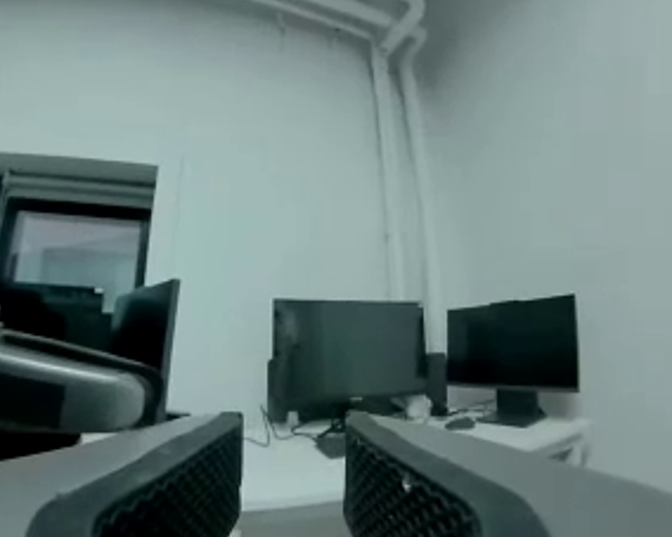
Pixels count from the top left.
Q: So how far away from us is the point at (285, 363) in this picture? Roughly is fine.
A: 1.2 metres.
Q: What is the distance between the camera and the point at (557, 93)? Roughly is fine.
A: 1.3 metres.
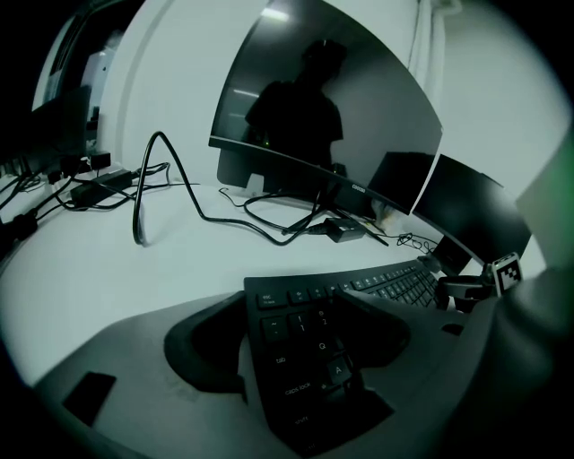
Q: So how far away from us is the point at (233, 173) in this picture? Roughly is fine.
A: 0.3 metres.
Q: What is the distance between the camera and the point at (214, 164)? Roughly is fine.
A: 0.3 metres.
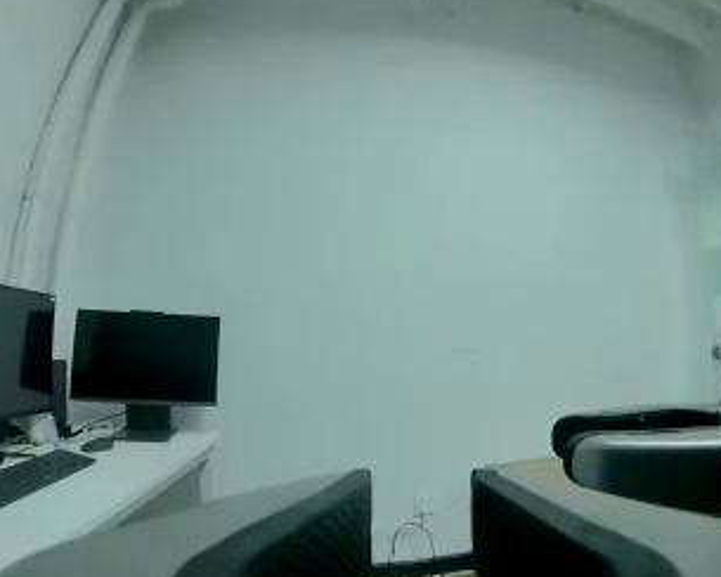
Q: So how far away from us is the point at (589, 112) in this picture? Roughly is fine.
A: 1.8 metres.
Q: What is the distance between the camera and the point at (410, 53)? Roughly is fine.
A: 1.8 metres.
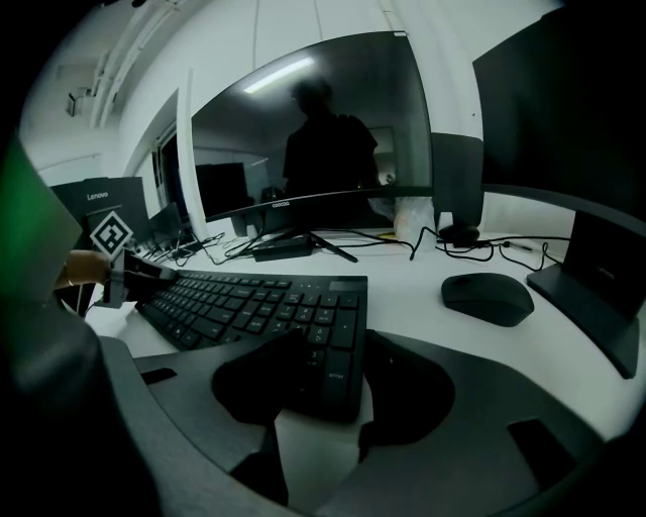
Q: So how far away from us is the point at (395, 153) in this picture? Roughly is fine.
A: 0.2 metres.
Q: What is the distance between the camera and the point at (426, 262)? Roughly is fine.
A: 0.2 metres.
